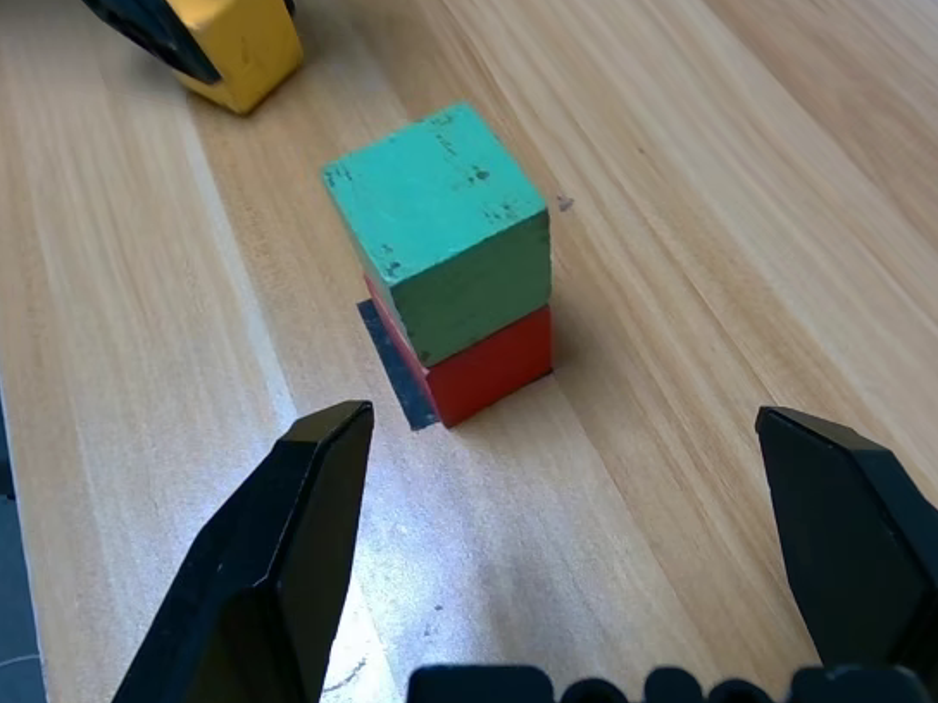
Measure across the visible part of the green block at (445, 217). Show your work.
Physical size ≈ 5.3 cm
Opposite edges: (402, 130), (500, 327)
Size in pixels = √((500 − 402)² + (327 − 130)²) = 220 px
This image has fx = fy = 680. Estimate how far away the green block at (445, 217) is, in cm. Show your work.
Distance = focal length × physical size ÷ size in pixels = 680 × 5.3 ÷ 220 = 16.4 cm
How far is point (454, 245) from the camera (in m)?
0.147
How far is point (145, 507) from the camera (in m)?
0.207
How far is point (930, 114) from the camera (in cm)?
25.5
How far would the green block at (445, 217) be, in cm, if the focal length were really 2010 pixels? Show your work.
Distance = focal length × physical size ÷ size in pixels = 2010 × 5.3 ÷ 220 = 48.4 cm
